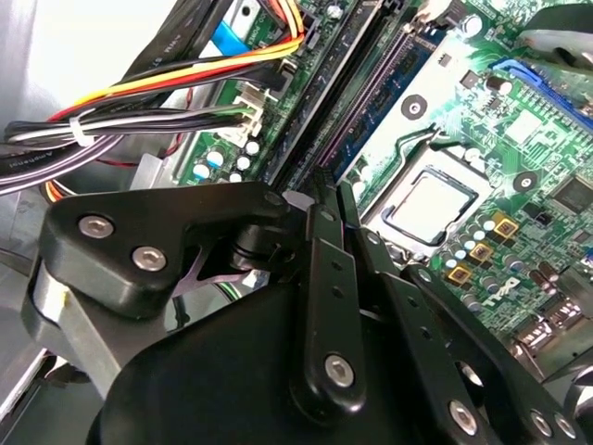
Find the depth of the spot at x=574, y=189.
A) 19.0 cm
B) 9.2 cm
A) 19.0 cm
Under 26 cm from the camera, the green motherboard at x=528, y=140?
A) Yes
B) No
A) Yes
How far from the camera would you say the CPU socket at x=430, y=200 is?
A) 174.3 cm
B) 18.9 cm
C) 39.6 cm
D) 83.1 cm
B) 18.9 cm
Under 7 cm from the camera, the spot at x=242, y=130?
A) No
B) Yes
A) No
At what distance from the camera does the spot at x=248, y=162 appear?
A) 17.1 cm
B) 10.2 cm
A) 17.1 cm
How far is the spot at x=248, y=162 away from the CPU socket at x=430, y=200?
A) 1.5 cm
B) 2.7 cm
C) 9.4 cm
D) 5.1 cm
C) 9.4 cm
